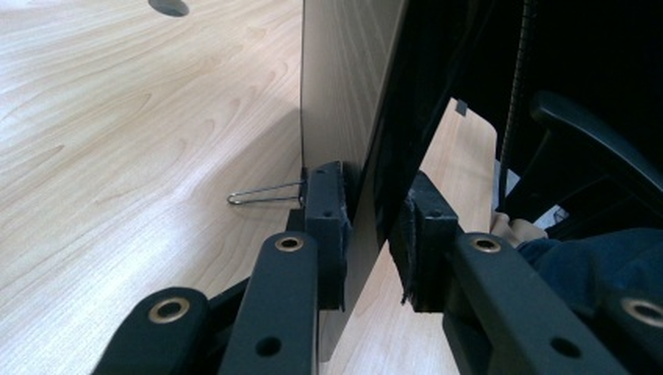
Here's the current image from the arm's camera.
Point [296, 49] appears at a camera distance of 50.2 cm.
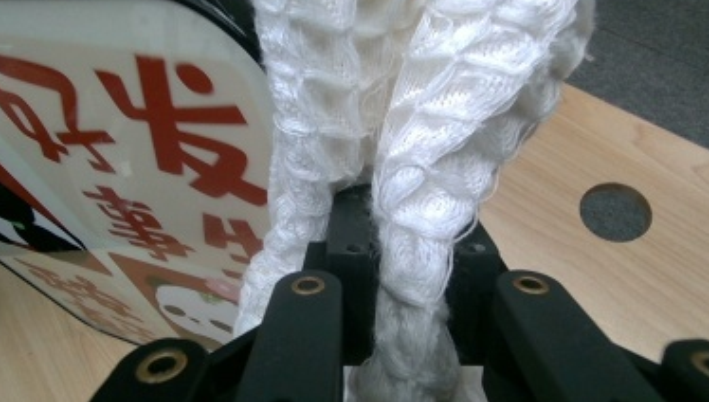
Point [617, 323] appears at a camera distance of 28.2 cm.
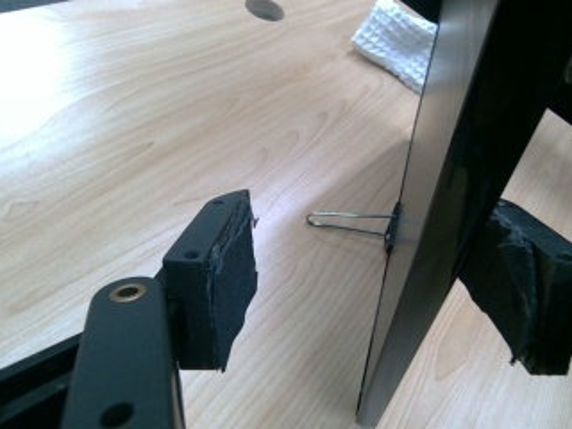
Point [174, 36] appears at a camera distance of 40.4 cm.
